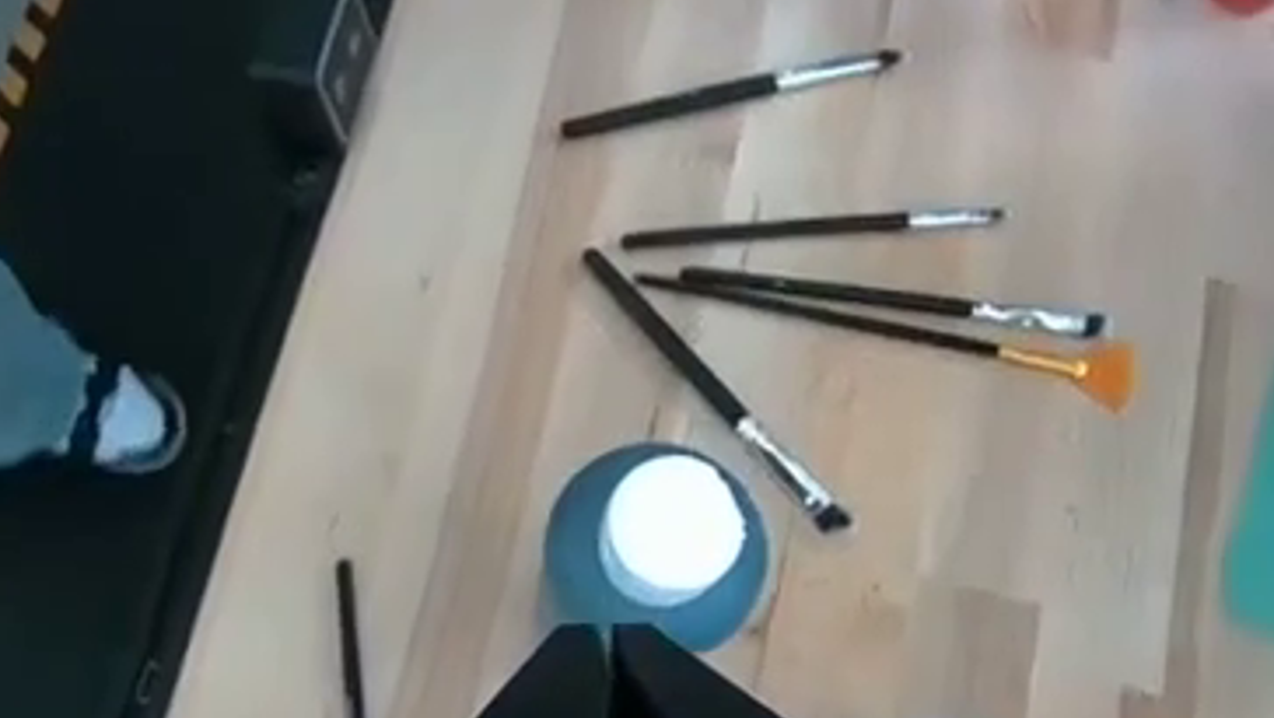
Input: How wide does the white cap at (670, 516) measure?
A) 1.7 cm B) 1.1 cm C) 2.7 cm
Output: C
